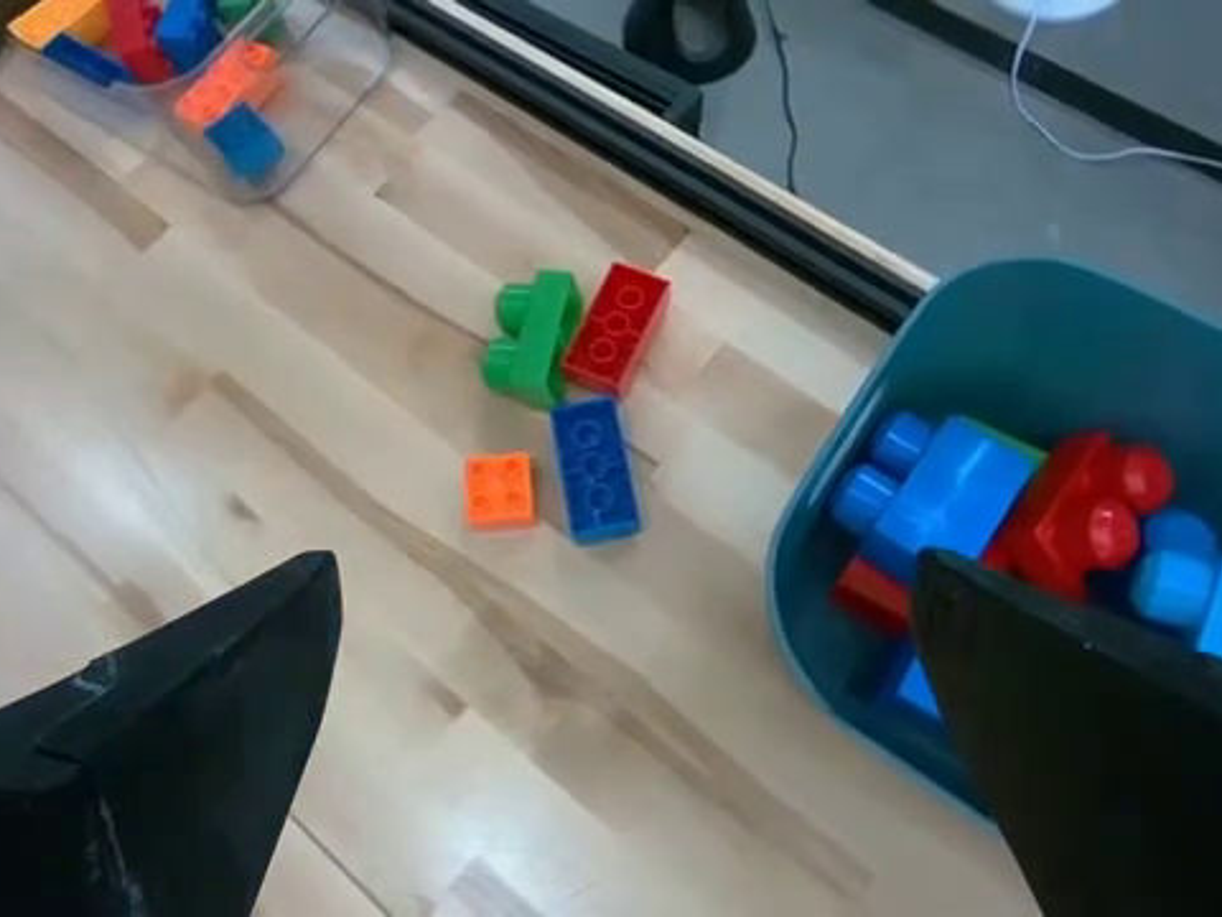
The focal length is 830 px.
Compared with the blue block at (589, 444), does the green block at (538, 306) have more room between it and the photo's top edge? no
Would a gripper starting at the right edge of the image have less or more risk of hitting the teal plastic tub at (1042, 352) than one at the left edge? more
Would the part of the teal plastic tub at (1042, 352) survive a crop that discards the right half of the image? no
